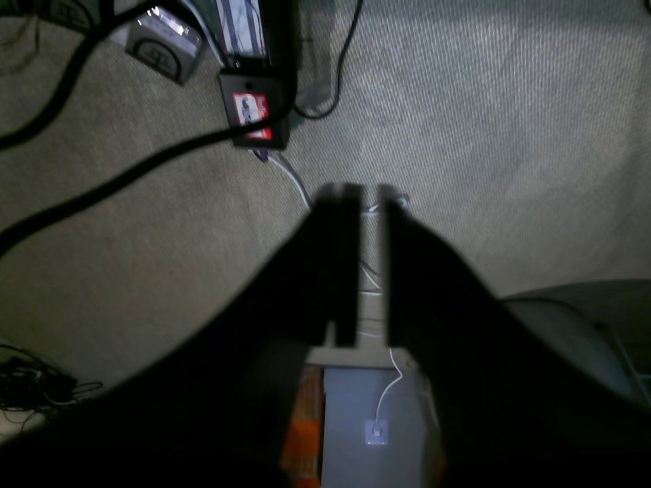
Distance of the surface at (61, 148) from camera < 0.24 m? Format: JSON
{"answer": false}
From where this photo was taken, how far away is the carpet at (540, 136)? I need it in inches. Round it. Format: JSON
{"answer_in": 18}
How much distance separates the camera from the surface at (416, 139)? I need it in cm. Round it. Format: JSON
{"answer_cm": 46}
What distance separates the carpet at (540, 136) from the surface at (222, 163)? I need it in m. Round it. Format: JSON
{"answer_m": 0.42}
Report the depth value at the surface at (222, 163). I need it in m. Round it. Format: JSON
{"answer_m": 0.52}
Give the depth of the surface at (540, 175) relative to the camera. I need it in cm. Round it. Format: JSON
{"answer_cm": 49}
